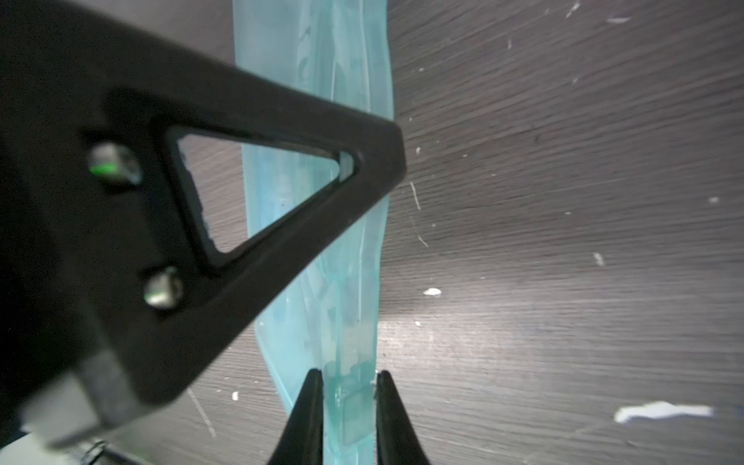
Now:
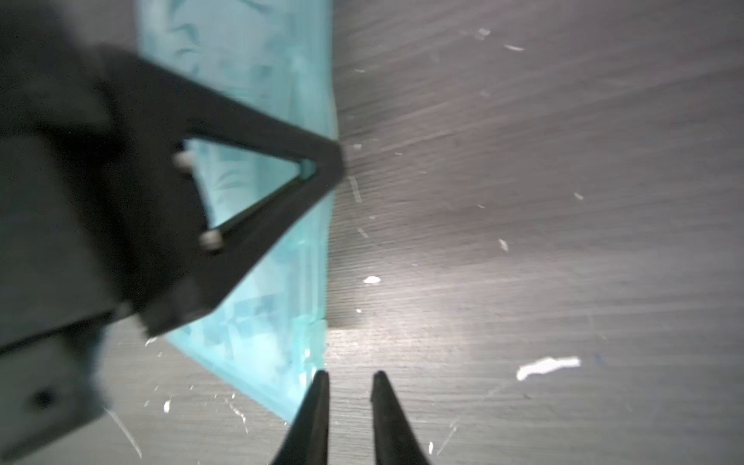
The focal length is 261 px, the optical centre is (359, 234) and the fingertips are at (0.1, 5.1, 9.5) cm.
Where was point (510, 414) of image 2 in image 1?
[604, 460]
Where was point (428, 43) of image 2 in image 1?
[500, 29]
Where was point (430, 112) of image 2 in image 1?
[503, 107]
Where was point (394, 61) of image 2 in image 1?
[461, 54]
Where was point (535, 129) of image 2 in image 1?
[645, 117]
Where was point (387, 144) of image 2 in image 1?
[451, 146]
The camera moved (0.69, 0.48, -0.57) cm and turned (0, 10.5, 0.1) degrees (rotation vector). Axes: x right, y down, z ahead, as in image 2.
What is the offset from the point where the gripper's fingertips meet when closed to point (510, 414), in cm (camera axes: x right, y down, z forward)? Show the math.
Same point in image 1: (604, 460)
Lens distortion: small
Without the rotation = (604, 460) rotated by (0, -10.5, -0.1) degrees = (527, 429)
Parallax in x = 527 - 510 = 17 px
Pixels from centre = 527 - 359 = 168 px
Depth = (focal length * move right - pixels from centre * move ahead) / parallax = (261 * 0.69 - 168 * (-0.57)) / 17 = (180.09 - (-95.76)) / 17 = 275.85 / 17 = 16.2 cm
Right of the camera ~ 9.5 cm
Down from the camera ~ 10.4 cm
Offset = (right, down, depth) - fingertips = (9.5, 10.4, 16.2) - (0.1, 5.1, 9.5) = (9.4, 5.3, 6.7) cm
Is that point where the fingertips would close? no
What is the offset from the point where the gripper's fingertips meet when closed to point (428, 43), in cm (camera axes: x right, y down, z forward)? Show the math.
Same point in image 1: (500, 29)
Lens distortion: small
Without the rotation = (500, 29) rotated by (0, -10.5, -0.1) degrees = (443, 44)
Parallax in x = 443 - 428 = 15 px
Pixels from centre = 443 - 359 = 84 px
Depth = (focal length * move right - pixels from centre * move ahead) / parallax = (261 * 0.69 - 84 * (-0.57)) / 15 = (180.09 - (-47.88)) / 15 = 227.97 / 15 = 15.2 cm
Right of the camera ~ 4.1 cm
Down from the camera ~ -10.4 cm
Offset = (right, down, depth) - fingertips = (4.1, -10.4, 15.2) - (0.1, 5.1, 9.5) = (4.0, -15.5, 5.7) cm
Is that point where the fingertips would close? no
